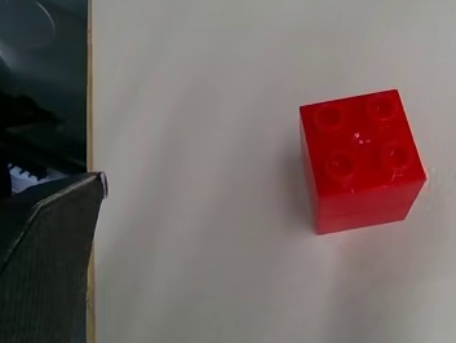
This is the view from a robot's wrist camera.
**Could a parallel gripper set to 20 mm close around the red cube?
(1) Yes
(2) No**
(2)

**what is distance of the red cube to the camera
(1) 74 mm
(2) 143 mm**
(2)

